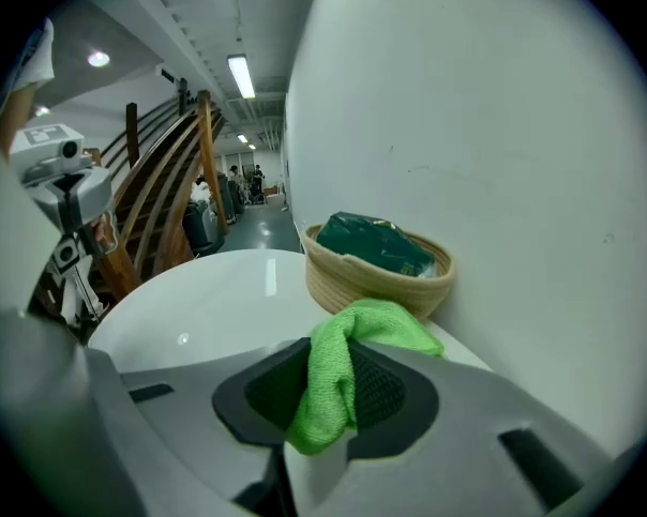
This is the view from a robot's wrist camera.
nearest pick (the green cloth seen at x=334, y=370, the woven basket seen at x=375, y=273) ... The green cloth.
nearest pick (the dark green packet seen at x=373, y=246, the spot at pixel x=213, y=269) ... The dark green packet seen at x=373, y=246.
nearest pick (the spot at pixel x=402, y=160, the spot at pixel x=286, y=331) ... The spot at pixel x=286, y=331.
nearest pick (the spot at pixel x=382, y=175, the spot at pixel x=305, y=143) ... The spot at pixel x=382, y=175.
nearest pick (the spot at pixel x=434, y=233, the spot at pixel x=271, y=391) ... The spot at pixel x=271, y=391.
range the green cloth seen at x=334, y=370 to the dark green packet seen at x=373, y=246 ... 14.9 cm.
